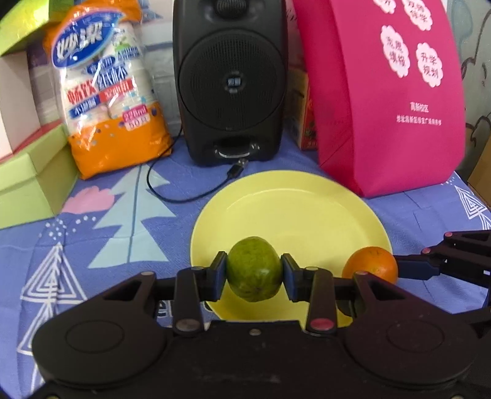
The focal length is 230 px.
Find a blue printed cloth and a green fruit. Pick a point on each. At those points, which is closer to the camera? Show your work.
Blue printed cloth: pixel (113, 232), depth ≈ 21.1 cm
Green fruit: pixel (254, 270), depth ≈ 12.7 cm
Depths: 12.7 < 21.1
Answer: green fruit
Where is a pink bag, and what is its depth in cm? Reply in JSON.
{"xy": [382, 61], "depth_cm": 19.6}
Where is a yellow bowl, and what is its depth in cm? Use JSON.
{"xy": [312, 219], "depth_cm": 23.4}
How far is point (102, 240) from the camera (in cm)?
20.2
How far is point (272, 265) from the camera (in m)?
0.131
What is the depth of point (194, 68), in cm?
20.4
